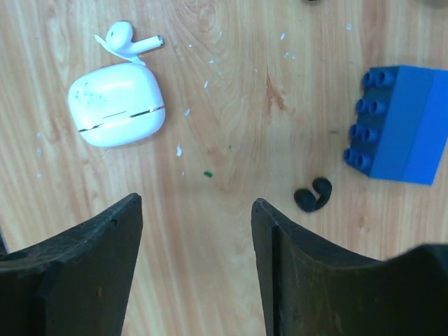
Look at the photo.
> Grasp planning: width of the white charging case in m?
0.053
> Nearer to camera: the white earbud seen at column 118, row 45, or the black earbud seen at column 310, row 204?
white earbud
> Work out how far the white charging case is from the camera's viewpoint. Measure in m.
0.169
